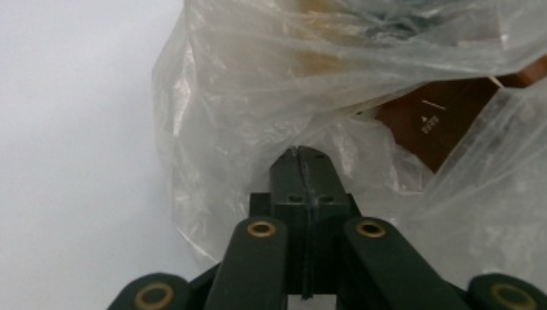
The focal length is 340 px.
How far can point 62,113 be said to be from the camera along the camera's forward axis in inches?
5.12

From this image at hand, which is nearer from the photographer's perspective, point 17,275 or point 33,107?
point 17,275

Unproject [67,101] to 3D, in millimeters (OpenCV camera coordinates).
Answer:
(-83, -22, 133)

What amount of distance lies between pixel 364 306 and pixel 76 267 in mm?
93

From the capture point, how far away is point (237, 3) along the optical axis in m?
0.137

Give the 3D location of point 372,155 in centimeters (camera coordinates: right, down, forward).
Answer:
(3.4, 0.0, 11.7)

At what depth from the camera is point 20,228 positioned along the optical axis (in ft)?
0.368

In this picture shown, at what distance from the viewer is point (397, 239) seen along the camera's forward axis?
68 millimetres

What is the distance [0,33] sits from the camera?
0.480ft

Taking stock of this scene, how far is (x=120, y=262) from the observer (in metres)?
0.109

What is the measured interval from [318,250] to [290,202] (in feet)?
0.042

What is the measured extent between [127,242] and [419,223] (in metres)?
0.095

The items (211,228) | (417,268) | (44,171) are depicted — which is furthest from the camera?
(44,171)

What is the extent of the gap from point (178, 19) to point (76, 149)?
70 millimetres

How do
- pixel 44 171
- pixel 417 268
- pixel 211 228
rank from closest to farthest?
pixel 417 268, pixel 211 228, pixel 44 171

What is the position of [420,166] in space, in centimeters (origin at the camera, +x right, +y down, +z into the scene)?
(5.2, 0.4, 12.0)

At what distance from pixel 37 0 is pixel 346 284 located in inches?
7.15

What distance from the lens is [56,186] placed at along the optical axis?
11.8cm

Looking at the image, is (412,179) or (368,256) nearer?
(368,256)

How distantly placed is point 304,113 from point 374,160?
29 mm

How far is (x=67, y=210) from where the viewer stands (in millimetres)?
115

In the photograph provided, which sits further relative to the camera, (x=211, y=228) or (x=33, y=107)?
(x=33, y=107)

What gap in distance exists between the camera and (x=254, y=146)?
0.110 metres
